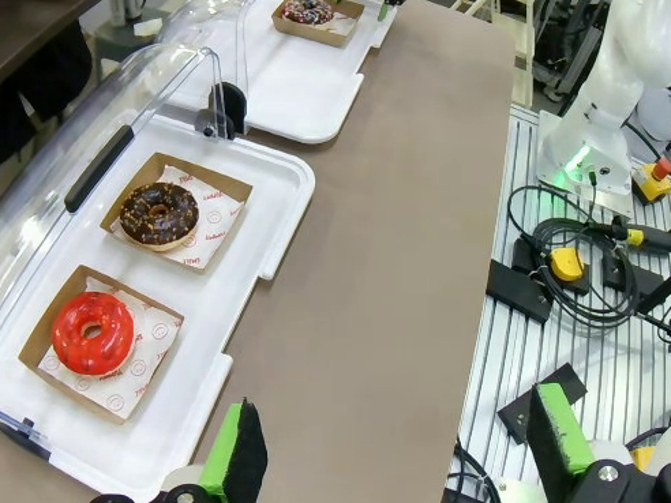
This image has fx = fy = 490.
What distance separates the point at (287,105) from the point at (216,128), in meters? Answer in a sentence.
The straight-line distance between the point at (287,105) and the point at (216,128) is 0.15 meters.
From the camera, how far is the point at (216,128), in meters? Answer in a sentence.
Relative to the camera, the point at (216,128) sits at a depth of 0.61 meters.
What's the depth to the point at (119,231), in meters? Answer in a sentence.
The camera sees the point at (119,231) at a depth of 0.55 meters.
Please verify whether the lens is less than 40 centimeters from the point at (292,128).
No
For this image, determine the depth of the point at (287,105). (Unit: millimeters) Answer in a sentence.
The distance between the lens and the point at (287,105) is 717 millimeters.
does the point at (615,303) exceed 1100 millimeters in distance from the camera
No
